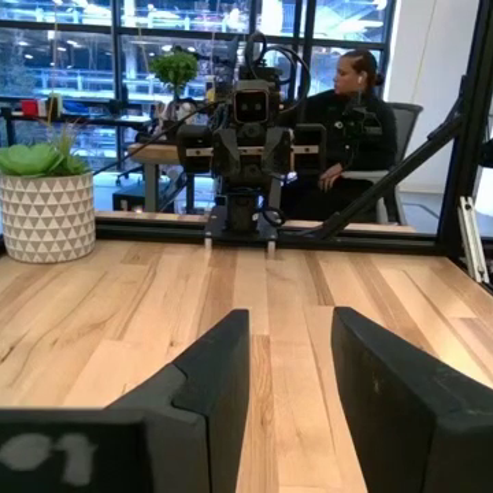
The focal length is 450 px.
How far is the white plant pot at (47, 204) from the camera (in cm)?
65.6
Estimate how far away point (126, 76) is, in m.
3.916
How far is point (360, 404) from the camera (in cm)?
8.7
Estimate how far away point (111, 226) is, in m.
0.792
